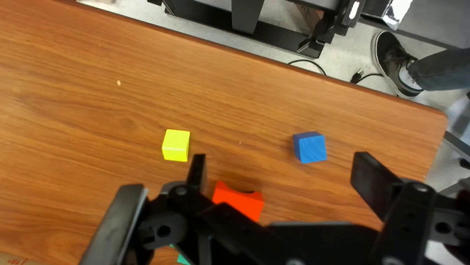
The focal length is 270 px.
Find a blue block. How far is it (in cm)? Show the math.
Pixel: (309, 141)
Opposite edges: (307, 132), (312, 162)
Span in pixels = √((312 − 307)² + (162 − 132)²) = 30 px
Physical span ≈ 3.5 cm
Depth = focal length × physical span / span in pixels = 270 × 3.5 / 30 = 31.5 cm
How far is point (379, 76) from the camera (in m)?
1.08
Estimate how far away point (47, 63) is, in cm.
33.1
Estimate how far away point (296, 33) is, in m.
0.98
